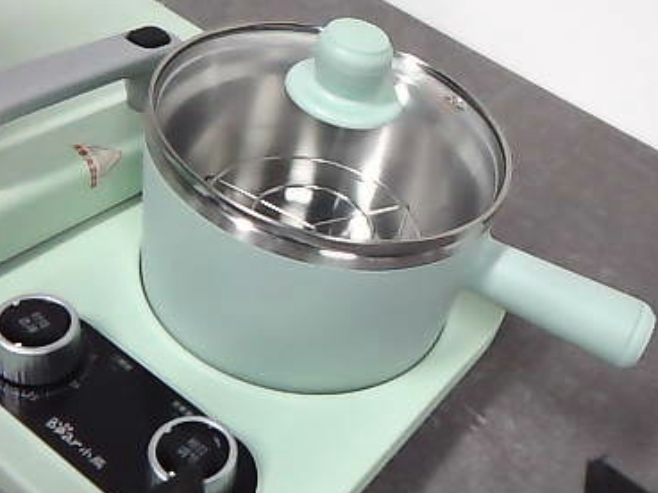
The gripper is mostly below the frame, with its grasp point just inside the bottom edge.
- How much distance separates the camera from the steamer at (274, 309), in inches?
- ~12.6 in
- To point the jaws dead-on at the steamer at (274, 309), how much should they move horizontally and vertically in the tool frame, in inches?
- left by 1.9 in; down by 1.9 in
